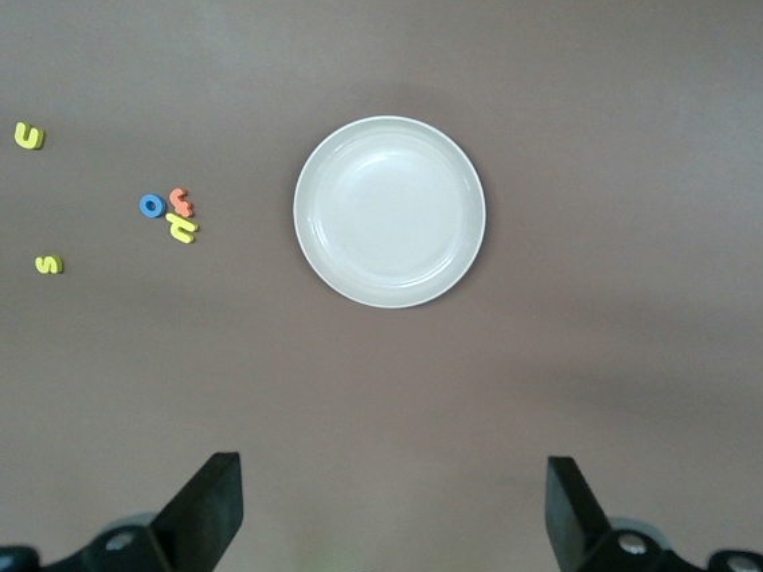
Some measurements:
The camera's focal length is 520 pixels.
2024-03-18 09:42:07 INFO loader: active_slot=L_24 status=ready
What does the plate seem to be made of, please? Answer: Glazed ceramic, by the look of it.
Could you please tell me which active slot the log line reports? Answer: The log line reports the active slot as L_24.
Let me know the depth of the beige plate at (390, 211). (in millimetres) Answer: 555
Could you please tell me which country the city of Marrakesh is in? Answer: Morocco.
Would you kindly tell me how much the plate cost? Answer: Sorry, I can't tell from a photo.
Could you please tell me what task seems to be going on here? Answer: The gripper seems to be getting ready to pick up small colourful letters, perhaps to put them on the plate.
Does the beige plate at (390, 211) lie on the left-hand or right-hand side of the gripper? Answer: left
